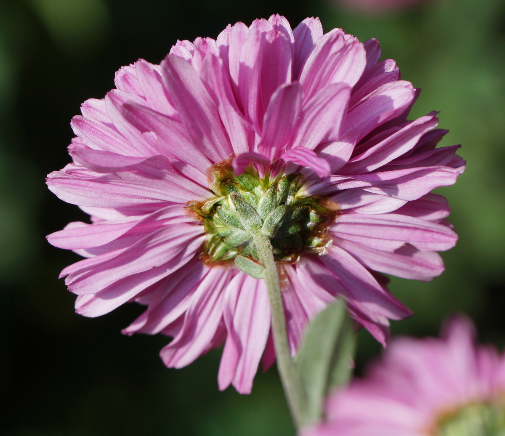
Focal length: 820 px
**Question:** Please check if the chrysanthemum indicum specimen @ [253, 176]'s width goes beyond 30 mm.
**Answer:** yep

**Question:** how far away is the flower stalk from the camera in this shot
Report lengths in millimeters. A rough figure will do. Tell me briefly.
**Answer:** Somewhere near 96 mm.

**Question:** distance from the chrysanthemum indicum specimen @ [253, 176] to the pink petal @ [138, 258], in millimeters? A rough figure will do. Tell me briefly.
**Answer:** 20 mm or so.

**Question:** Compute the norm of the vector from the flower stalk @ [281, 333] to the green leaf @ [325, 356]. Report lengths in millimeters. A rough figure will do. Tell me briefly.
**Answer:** I get 7 mm.

